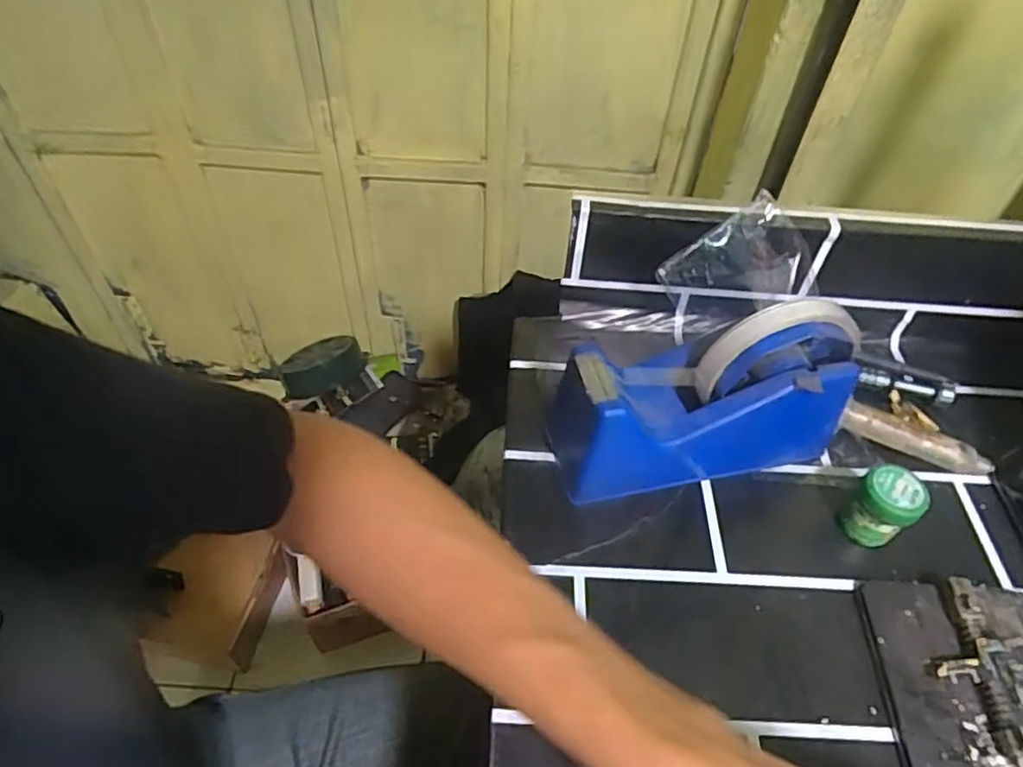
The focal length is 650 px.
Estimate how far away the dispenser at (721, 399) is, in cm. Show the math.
Edges: (546, 431), (860, 368)
True size ≈ 17.5 cm
Size in pixels = √((860 − 546)² + (431 − 368)²) = 320 px
Depth = focal length × true size / size in pixels = 650 × 17.5 / 320 = 35.5 cm
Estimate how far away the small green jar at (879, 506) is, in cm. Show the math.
Edges: (849, 538), (914, 474)
True size ≈ 4.9 cm
Size in pixels = √((914 − 849)² + (538 − 474)²) = 91 px
Depth = focal length × true size / size in pixels = 650 × 4.9 / 91 = 35.0 cm
